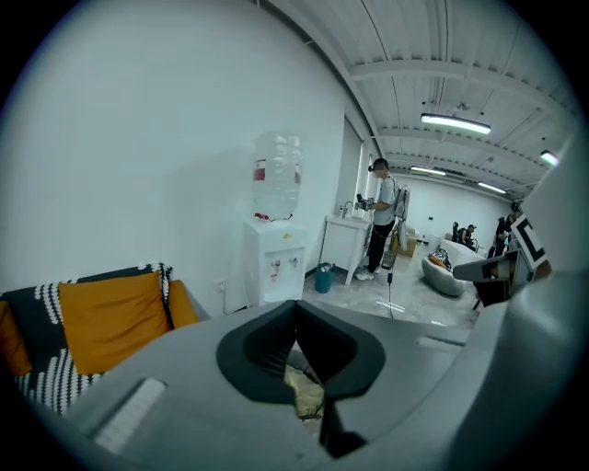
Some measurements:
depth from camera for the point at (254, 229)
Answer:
0.635m.
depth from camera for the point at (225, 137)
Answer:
0.641m.
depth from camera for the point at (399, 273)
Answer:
1.947m.
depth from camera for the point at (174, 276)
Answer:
0.607m.
